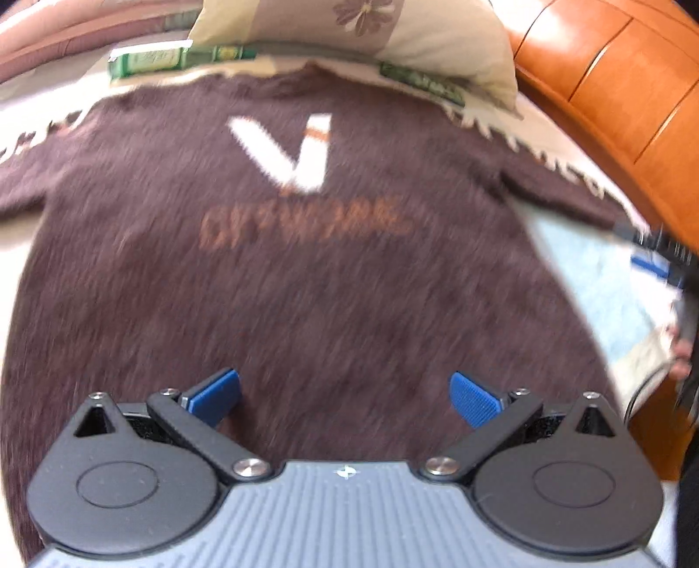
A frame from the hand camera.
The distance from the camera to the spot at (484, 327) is 21cm.
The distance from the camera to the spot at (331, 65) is 44cm.
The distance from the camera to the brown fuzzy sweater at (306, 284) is 19cm.
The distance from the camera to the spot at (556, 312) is 23cm.
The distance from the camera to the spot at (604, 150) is 55cm.
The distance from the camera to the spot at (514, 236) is 27cm.
